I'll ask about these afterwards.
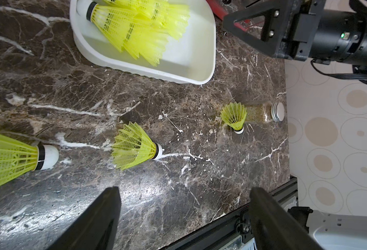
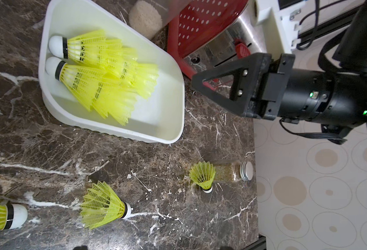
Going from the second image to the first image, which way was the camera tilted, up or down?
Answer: Down.
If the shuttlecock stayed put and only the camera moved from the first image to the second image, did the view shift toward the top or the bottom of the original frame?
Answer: The top.
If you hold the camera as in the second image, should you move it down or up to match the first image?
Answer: Down.
